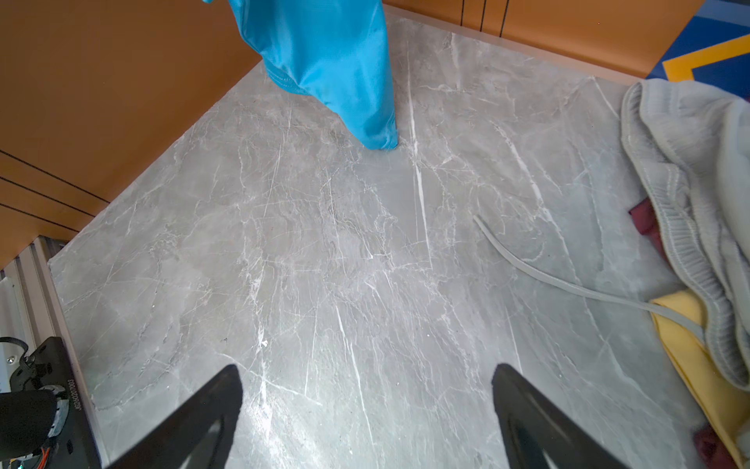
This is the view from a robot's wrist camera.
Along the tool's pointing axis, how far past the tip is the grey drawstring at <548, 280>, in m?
0.146 m
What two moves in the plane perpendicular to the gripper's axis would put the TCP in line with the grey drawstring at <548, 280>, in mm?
182 mm to the right and 73 mm down
